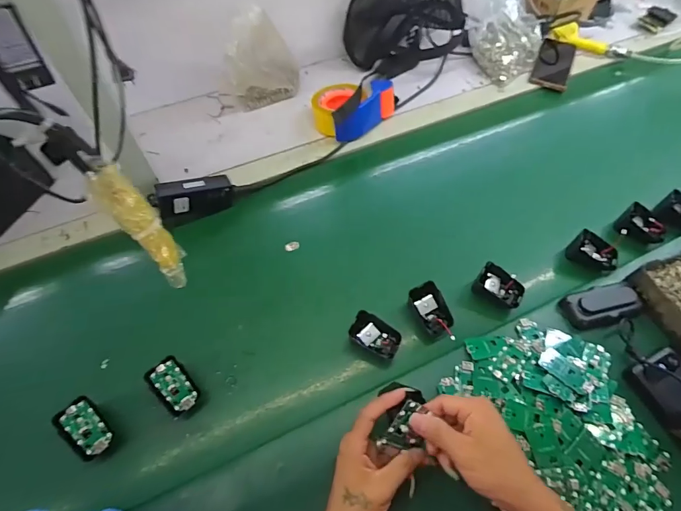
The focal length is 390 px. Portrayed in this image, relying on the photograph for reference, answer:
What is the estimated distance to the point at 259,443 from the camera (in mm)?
457

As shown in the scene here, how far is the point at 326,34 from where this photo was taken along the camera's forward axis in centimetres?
89.2

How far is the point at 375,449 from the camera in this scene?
1.418 feet

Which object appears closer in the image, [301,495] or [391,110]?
[301,495]

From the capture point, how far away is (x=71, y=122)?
585 mm

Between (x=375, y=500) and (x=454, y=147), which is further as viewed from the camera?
(x=454, y=147)

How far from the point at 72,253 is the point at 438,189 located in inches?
25.69

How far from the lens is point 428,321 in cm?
55.2

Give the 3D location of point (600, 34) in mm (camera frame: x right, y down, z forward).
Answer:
(624, -529, 945)

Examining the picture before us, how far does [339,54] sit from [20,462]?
0.943 meters

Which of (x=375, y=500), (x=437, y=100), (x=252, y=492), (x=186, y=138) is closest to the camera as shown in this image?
(x=375, y=500)

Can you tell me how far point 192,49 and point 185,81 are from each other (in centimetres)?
5.8

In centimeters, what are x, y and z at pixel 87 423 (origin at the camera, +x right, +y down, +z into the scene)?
(-30.2, 20.0, 47.0)

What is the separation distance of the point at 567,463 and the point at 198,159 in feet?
2.382

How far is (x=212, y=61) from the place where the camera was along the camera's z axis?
0.795 metres

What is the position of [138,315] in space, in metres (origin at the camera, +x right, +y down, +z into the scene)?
(-0.377, 0.112, 0.735)

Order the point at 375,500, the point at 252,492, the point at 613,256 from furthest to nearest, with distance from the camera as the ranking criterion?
1. the point at 613,256
2. the point at 252,492
3. the point at 375,500

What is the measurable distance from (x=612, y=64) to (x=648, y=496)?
850 millimetres

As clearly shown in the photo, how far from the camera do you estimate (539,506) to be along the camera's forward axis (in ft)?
1.136

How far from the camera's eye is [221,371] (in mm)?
534

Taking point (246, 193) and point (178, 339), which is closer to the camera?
point (246, 193)

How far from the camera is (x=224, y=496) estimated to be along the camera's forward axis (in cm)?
43.9

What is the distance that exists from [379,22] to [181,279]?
81.0cm
